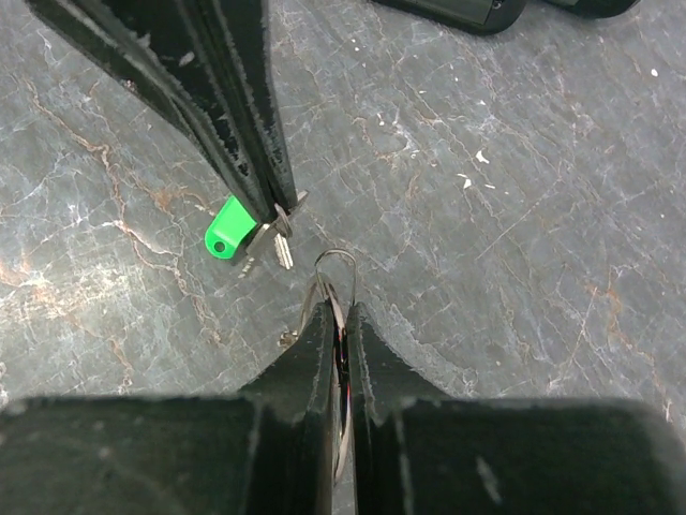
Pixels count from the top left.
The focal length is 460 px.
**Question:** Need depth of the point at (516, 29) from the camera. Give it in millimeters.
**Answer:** around 372 millimeters

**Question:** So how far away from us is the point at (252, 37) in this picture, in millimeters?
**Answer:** around 87 millimeters

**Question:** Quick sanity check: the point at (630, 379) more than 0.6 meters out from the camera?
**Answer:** no

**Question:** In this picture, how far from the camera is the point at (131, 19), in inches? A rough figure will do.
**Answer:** around 3 inches

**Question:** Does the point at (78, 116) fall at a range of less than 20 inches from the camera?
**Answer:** yes

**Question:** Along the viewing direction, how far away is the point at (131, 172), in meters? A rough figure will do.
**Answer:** around 0.27 meters

